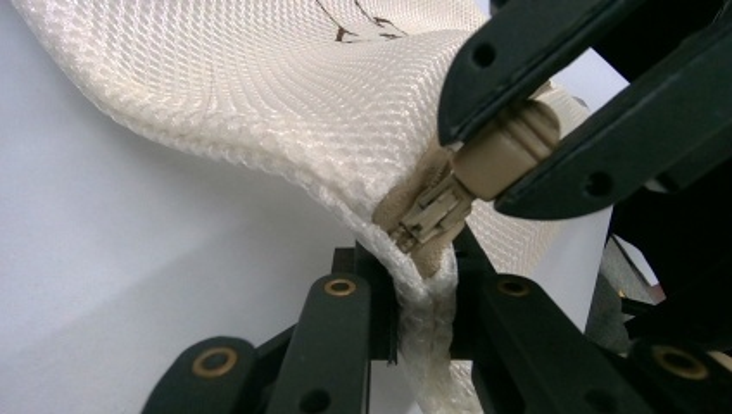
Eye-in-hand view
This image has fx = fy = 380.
Any zipper slider in view?
Yes.
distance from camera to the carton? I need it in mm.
I can't find the carton in this picture.
